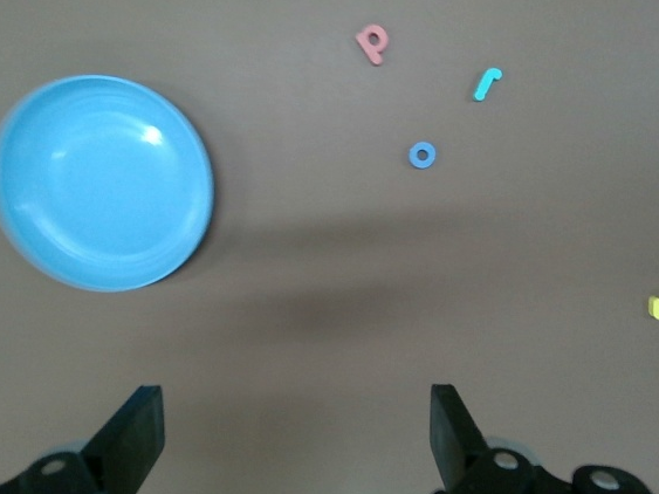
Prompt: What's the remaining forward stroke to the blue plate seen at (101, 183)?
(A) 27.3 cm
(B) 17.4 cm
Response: (A)

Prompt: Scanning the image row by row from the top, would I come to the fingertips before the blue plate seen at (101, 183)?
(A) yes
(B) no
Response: (B)

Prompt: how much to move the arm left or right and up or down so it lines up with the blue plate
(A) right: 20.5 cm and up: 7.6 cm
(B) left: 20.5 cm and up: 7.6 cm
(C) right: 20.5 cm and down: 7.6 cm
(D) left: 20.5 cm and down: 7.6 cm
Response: (B)

